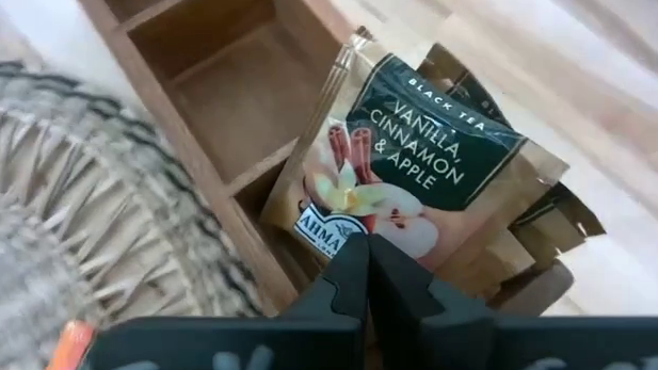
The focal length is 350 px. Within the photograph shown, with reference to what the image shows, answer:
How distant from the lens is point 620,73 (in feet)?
0.581

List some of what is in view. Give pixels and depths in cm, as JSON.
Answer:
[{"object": "silvery-white sachet", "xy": [401, 174], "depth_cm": 9.7}]

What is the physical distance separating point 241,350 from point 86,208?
0.519 ft

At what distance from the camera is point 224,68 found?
0.172 m

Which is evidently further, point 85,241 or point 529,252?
point 85,241

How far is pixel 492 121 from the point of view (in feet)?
0.300

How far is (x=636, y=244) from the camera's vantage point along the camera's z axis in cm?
15.6

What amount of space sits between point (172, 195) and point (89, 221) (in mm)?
39

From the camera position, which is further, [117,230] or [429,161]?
[117,230]

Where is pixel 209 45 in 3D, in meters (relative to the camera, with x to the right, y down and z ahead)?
(-0.058, -0.068, 0.168)

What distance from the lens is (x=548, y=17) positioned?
7.32 inches

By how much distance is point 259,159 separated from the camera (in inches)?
6.37

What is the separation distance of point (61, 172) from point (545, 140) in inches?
9.15

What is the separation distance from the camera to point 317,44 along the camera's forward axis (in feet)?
0.504

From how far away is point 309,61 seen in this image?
170 mm

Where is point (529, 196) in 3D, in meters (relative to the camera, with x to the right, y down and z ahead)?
(0.052, 0.003, 0.088)

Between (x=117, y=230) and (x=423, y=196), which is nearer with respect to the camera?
(x=423, y=196)

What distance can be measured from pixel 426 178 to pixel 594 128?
0.436 feet
